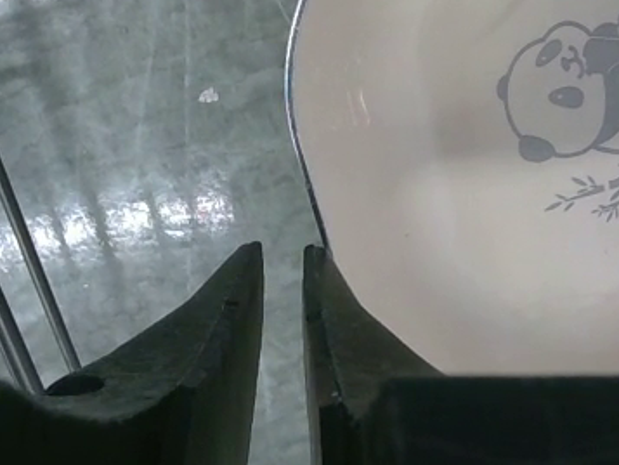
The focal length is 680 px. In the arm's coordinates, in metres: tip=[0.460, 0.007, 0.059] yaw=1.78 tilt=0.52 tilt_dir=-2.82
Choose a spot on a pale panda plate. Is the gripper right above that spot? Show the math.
Pale panda plate: pixel (566, 52)
Going straight down, the gripper lands at: (297, 188)
Gap right in the image ≈ 0.065 m
Gap up in the image ≈ 0.040 m
Image right, in the arm's axes = (cos(yaw), sin(yaw)) = (cos(1.78), sin(1.78)) = (-0.208, 0.978)
Image up, in the arm's axes = (-sin(yaw), cos(yaw)) = (-0.978, -0.208)
Move = gap right × image right + gap up × image up = 0.065 × (-0.208, 0.978) + 0.040 × (-0.978, -0.208) = (-0.053, 0.055) m
Goal = tip + move = (0.460, 0.007) + (-0.053, 0.055) = (0.407, 0.062) m
Distance to move = √((-0.053)² + 0.055²) = 0.076 m
Lined up (within 0.02 m)? 0.076 ≥ 0.02, so no
